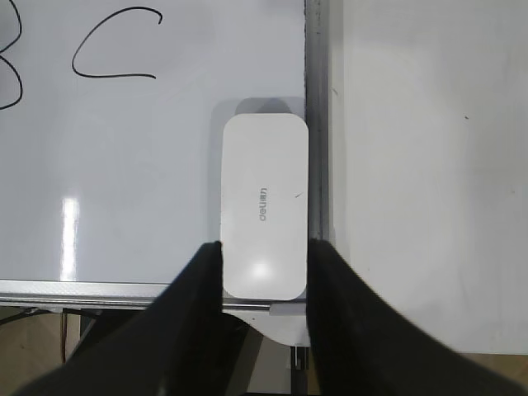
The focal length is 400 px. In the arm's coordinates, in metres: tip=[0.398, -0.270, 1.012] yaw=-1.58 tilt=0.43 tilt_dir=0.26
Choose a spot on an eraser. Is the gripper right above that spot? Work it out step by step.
Eraser: pixel (264, 181)
Where the gripper would land: (285, 217)
Error right in the image ~ -0.015 m
Error up in the image ~ 0.025 m
Image right, in the arm's axes = (cos(yaw), sin(yaw)) = (cos(-1.58), sin(-1.58)) = (-0.009, -1.000)
Image up, in the arm's axes = (-sin(yaw), cos(yaw)) = (1.000, -0.009)
Move = error right * image right + error up * image up = -0.015 * (-0.009, -1.000) + 0.025 * (1.000, -0.009) = (0.025, 0.015) m
New position = tip + move = (0.398, -0.270) + (0.025, 0.015) = (0.423, -0.255) m
Distance to move = sqrt(0.025**2 + 0.015**2) = 0.029 m
Lined up (within 0.02 m)? 0.029 >= 0.02, so no
